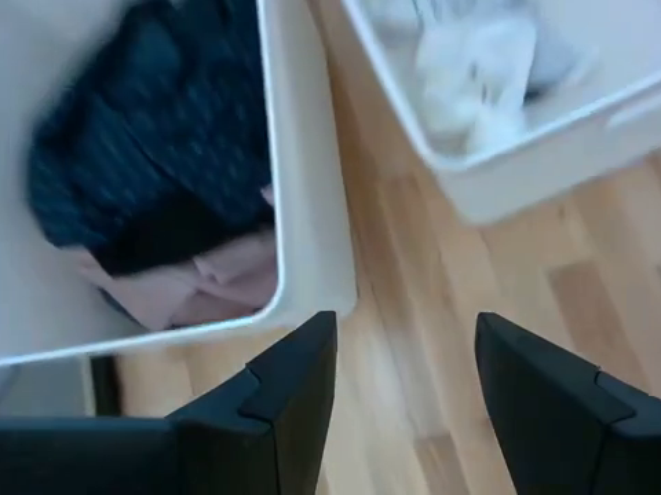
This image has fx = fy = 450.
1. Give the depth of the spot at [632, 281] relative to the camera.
Seen from the camera, the spot at [632, 281] lies at a depth of 37 cm.
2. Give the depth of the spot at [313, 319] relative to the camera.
Seen from the camera, the spot at [313, 319] lies at a depth of 10 cm.
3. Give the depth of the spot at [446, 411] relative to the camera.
Seen from the camera, the spot at [446, 411] lies at a depth of 41 cm.
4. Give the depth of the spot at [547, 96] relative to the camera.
Seen from the camera, the spot at [547, 96] lies at a depth of 42 cm.
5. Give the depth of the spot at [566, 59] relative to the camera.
Seen from the camera, the spot at [566, 59] lies at a depth of 41 cm.
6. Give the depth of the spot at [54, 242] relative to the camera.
Seen from the camera, the spot at [54, 242] lies at a depth of 40 cm.
